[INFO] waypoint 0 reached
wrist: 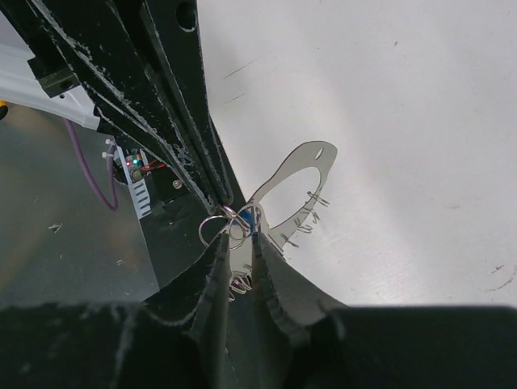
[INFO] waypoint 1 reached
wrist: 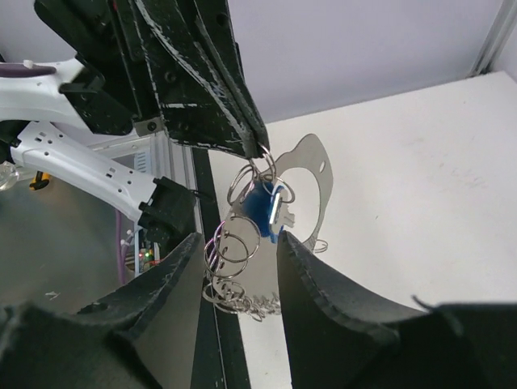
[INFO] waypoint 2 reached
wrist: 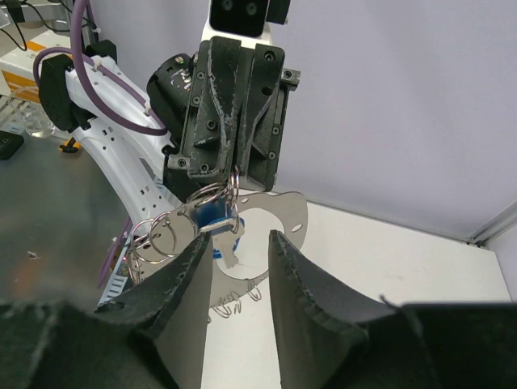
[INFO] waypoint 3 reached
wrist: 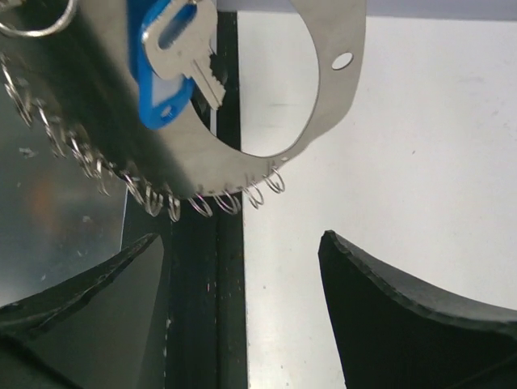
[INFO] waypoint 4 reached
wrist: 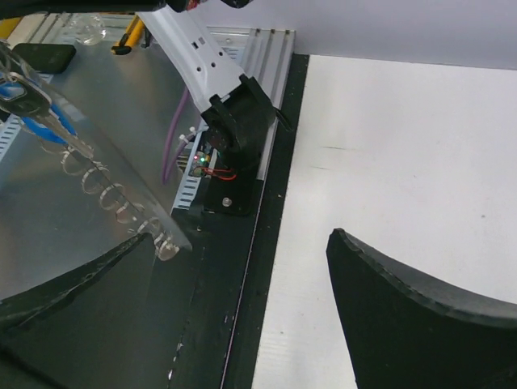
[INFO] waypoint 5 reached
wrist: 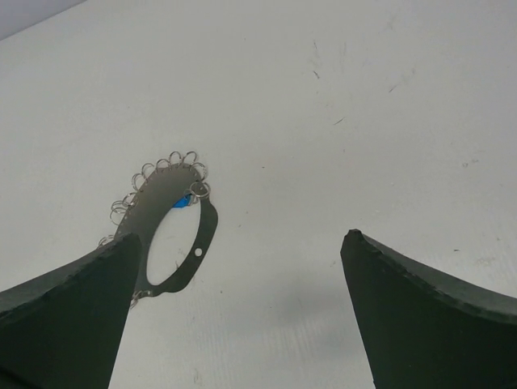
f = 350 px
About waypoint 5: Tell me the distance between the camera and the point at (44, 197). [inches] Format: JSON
{"estimate_in": 18.7}
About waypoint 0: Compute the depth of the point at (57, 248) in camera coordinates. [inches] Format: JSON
{"estimate_in": 21.6}
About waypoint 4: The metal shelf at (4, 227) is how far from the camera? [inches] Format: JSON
{"estimate_in": 20.6}
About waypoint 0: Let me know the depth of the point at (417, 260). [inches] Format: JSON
{"estimate_in": 16.2}
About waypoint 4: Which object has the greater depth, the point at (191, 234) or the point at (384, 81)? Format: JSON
{"estimate": "point at (384, 81)"}
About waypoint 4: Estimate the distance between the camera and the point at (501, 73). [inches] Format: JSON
{"estimate_in": 24.2}
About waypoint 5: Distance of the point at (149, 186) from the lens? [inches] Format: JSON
{"estimate_in": 17.2}
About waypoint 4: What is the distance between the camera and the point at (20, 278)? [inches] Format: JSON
{"estimate_in": 19.0}
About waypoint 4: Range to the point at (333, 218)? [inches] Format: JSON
{"estimate_in": 19.7}
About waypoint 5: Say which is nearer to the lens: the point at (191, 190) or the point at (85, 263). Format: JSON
{"estimate": "point at (85, 263)"}
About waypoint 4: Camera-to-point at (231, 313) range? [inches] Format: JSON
{"estimate_in": 17.6}
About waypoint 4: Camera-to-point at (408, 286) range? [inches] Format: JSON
{"estimate_in": 3.5}
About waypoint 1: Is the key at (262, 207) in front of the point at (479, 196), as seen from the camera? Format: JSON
{"estimate": true}
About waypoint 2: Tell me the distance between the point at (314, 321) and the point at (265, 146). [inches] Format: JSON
{"estimate_in": 8.1}
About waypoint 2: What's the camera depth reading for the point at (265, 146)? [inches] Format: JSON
{"estimate_in": 10.2}
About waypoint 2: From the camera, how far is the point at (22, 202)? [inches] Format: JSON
{"estimate_in": 27.0}
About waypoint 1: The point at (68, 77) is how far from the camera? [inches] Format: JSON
{"estimate_in": 13.0}
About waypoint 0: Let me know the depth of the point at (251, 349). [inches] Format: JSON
{"estimate_in": 17.3}
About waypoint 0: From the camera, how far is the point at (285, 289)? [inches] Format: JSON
{"estimate_in": 3.4}
